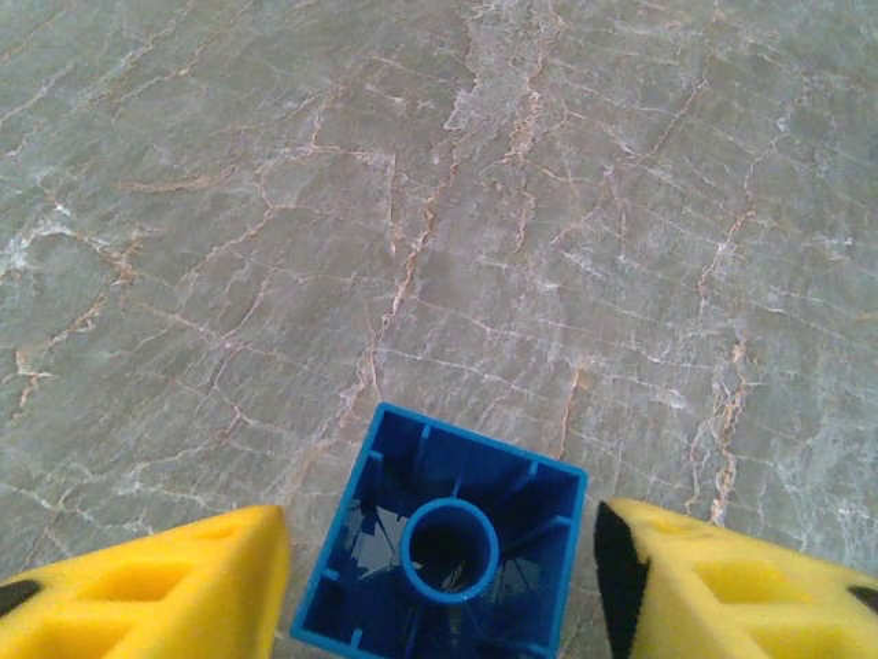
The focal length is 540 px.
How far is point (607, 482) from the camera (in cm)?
12.0
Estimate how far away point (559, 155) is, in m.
0.17
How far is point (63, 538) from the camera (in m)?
0.10
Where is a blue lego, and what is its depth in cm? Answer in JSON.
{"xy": [476, 534], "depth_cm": 7.7}
